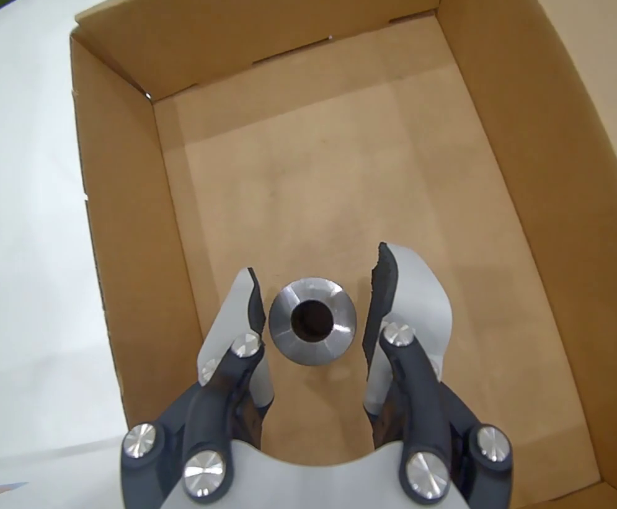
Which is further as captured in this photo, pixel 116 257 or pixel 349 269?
pixel 349 269

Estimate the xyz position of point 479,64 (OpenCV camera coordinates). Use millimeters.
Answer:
(97, -109, 162)

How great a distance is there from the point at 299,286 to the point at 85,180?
106mm

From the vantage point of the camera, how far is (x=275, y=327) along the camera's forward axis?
12.6 centimetres

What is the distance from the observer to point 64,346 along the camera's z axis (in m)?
0.201

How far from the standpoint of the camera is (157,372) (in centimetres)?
13.9

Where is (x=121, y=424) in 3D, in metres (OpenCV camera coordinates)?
(-0.119, 0.108, 0.186)

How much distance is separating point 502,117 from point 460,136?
25 millimetres

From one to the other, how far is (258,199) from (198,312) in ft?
0.259

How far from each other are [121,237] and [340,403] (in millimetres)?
142

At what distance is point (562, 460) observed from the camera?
138mm

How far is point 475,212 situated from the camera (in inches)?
6.60

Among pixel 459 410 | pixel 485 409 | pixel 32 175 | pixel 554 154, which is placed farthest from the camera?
pixel 32 175

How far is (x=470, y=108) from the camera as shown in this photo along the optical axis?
17.8 cm

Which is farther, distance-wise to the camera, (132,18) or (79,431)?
(79,431)

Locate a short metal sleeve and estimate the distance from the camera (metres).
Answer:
(312, 319), 0.128 metres

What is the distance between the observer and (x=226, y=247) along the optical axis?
190mm

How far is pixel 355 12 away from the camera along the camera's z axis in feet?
0.602
